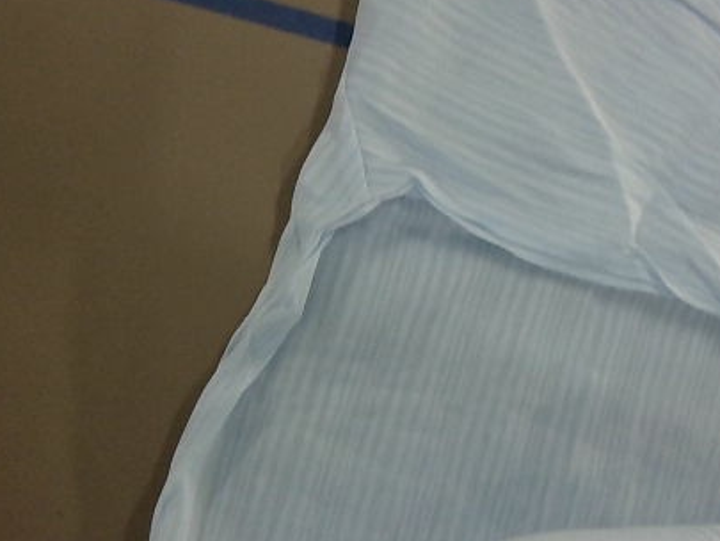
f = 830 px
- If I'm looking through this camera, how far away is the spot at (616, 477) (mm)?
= 315
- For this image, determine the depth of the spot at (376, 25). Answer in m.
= 0.311
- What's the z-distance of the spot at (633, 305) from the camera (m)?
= 0.320
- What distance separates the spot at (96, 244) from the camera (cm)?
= 29.0
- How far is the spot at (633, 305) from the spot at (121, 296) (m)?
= 0.191
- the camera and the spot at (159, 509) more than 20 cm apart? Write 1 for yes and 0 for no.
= 1
